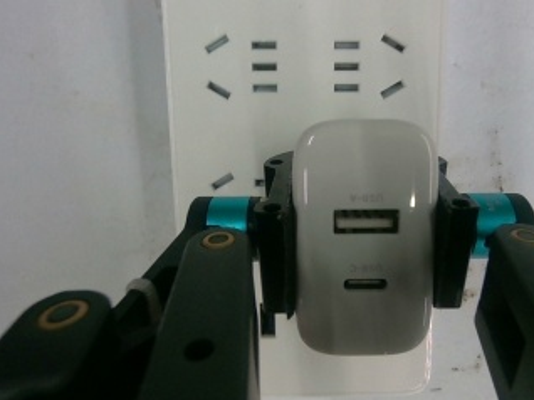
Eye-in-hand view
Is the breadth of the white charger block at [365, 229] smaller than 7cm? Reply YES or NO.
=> YES.
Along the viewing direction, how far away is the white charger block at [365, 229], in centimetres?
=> 8.5cm.
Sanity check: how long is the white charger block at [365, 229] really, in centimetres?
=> 5.8cm.
